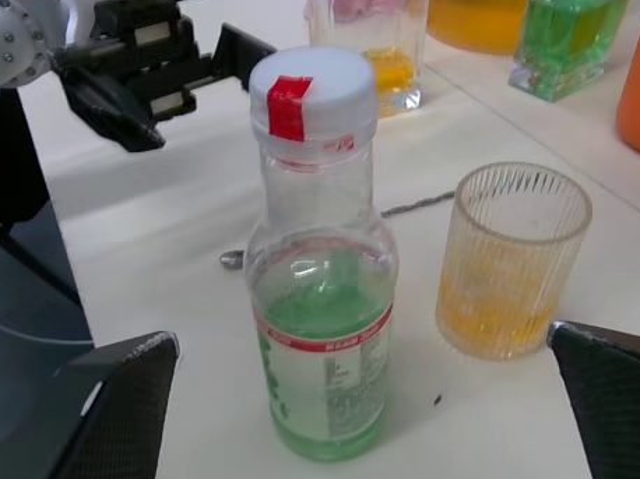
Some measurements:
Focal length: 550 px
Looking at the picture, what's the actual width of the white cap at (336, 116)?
Somewhere near 3.7 centimetres.
